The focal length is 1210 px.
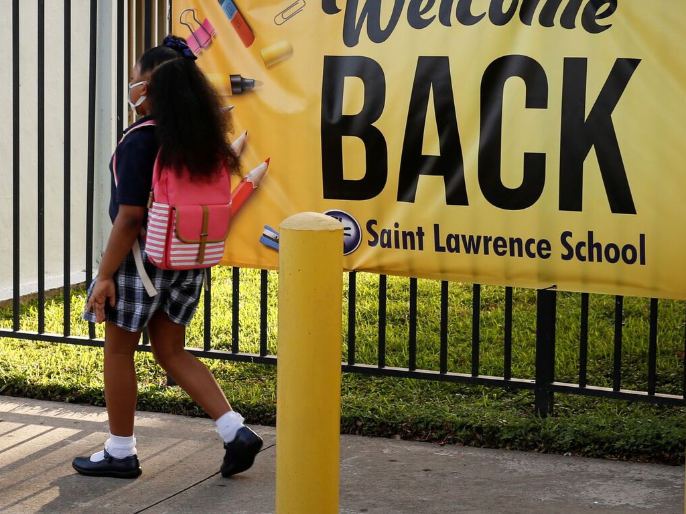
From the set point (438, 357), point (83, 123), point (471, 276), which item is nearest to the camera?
point (471, 276)

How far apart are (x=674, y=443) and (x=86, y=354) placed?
10.3ft

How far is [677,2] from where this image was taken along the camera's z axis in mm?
4733

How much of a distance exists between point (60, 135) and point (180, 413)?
315cm

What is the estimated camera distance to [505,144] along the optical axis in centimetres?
501

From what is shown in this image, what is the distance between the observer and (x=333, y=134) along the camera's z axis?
5243 mm

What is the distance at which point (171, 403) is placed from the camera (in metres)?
5.51

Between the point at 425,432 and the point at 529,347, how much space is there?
1.62 m

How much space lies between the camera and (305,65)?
17.3 ft

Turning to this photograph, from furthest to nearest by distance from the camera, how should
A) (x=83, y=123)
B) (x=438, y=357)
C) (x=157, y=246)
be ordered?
1. (x=83, y=123)
2. (x=438, y=357)
3. (x=157, y=246)

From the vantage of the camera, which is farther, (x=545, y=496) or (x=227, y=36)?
(x=227, y=36)

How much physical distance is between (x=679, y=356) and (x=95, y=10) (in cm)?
348

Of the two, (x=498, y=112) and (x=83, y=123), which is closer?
(x=498, y=112)

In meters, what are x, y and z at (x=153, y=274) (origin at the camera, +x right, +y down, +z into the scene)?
(-0.69, 0.06, 4.40)

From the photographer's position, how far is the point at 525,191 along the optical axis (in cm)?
500

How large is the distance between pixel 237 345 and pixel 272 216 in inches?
27.4

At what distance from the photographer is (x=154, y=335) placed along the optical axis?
14.8 ft

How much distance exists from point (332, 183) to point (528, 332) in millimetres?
2104

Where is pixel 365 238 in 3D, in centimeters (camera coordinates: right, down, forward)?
(10, -8, 529)

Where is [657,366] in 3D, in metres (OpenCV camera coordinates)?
(1.62, 0.56, 6.27)

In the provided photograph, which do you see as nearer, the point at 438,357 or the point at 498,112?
the point at 498,112

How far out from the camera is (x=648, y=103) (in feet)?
15.7

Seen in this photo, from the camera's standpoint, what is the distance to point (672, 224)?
4.83m
